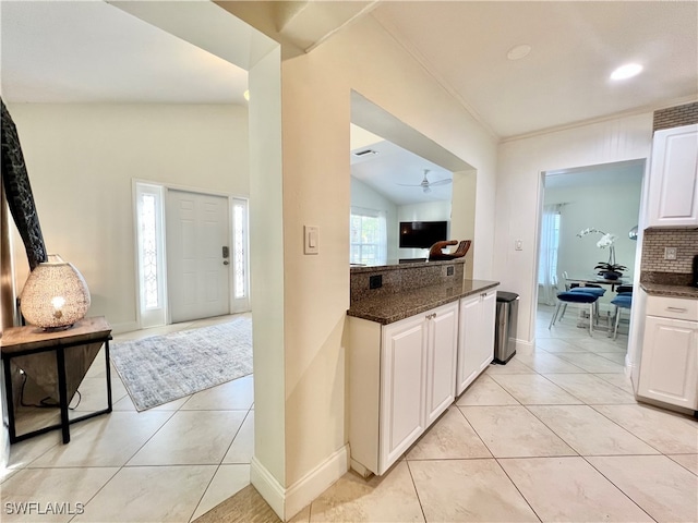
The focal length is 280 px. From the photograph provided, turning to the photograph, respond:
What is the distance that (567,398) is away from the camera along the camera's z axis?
7.23 feet

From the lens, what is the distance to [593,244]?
5.29 meters

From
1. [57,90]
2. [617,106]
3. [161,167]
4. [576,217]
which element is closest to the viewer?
[617,106]

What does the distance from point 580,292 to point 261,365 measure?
15.2 ft

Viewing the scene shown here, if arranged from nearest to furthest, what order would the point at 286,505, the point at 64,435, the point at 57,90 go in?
1. the point at 286,505
2. the point at 64,435
3. the point at 57,90

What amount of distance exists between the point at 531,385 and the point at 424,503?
1.66 m

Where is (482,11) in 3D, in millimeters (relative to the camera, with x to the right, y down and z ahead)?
(710, -1330, 1484)

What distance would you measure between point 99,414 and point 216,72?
11.3 feet

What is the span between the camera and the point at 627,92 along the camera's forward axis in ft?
7.45

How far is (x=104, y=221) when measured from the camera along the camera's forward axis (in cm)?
348

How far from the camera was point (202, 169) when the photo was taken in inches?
168

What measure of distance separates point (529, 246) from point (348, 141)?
2.70 m

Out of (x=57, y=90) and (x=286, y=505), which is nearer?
(x=286, y=505)

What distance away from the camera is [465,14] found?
151 centimetres

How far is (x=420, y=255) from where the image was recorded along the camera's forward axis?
7.61 m

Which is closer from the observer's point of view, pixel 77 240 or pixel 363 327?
pixel 363 327

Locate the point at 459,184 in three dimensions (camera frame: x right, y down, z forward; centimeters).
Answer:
(119, -83, 300)

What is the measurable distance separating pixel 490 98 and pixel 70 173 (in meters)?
4.58

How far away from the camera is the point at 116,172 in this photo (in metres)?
3.54

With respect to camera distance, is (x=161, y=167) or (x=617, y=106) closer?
(x=617, y=106)

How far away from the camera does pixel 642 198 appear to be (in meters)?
2.62

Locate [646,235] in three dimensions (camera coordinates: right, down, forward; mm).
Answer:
(2682, -231, 2521)

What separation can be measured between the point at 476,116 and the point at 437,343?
2283 millimetres
